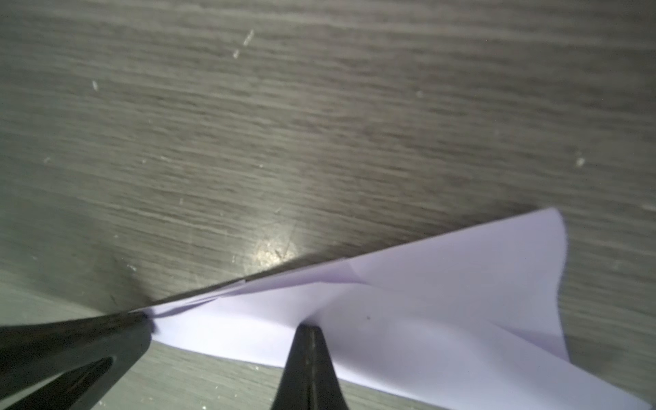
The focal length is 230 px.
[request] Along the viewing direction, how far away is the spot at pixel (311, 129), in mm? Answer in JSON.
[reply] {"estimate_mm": 71}
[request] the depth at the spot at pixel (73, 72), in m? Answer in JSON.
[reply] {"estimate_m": 0.081}
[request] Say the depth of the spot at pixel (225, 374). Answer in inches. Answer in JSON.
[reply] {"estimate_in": 4.5}
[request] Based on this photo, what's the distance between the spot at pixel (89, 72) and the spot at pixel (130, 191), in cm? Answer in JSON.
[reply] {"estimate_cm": 4.0}
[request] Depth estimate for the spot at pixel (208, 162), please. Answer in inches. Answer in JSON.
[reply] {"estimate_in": 3.2}
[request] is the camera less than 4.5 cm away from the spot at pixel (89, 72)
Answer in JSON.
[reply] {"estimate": false}
